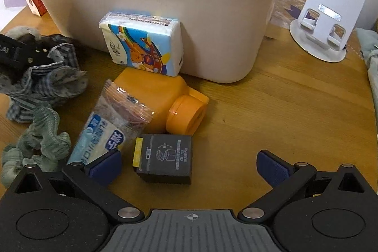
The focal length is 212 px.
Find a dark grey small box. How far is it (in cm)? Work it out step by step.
Location: (165, 159)
Opposite edges: (133, 157), (192, 160)
Size in pixels = √((192 - 133)² + (160 - 157)²) = 59 px
Physical size ≈ 4.3 cm
Distance from the camera = focal length × physical size / size in pixels = 212 × 4.3 / 59 = 15.5 cm
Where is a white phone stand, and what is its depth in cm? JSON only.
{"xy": [332, 9], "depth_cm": 19.2}
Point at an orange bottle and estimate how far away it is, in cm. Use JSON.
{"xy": [163, 99], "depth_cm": 16.6}
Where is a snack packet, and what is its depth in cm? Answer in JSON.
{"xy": [109, 125], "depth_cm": 15.5}
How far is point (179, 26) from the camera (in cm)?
14.9
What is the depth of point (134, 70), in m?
0.181
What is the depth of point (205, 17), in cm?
13.9
